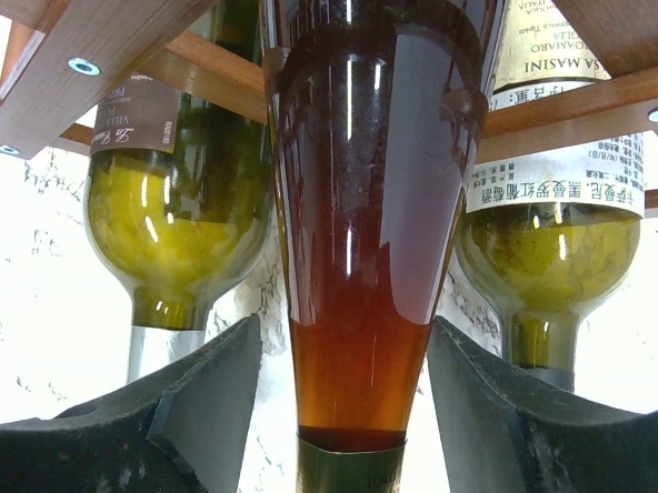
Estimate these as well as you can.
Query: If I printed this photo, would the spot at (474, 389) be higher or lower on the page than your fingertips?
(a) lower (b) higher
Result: (a) lower
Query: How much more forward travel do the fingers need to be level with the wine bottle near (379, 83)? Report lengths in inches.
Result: 0.5 inches.
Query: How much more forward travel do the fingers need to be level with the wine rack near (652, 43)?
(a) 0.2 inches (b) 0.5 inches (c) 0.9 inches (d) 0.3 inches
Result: (c) 0.9 inches
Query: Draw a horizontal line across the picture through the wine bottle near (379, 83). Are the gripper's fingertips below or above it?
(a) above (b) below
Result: (b) below
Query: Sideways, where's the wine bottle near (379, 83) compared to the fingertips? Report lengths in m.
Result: 0.010 metres right.
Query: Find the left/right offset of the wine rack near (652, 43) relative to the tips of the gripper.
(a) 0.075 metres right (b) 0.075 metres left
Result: (a) 0.075 metres right
